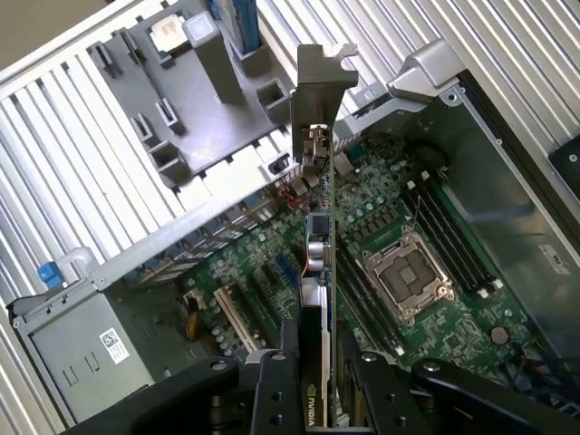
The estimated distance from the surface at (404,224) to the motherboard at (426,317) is eleven centimetres.
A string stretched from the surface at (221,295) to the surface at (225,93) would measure twenty-five centimetres.
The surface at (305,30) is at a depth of forty-seven centimetres.
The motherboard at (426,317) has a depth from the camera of forty-one centimetres.
